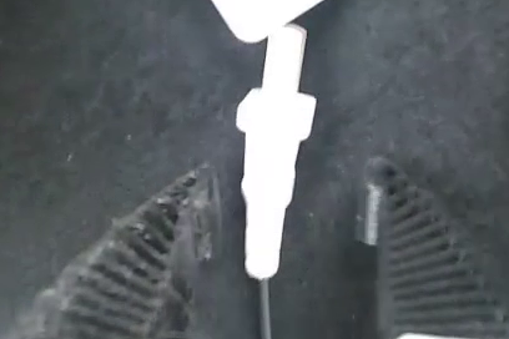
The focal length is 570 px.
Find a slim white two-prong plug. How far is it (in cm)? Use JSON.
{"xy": [275, 150], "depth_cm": 12.2}
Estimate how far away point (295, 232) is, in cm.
13.5
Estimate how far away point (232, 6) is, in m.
0.112
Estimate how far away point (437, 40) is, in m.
0.128
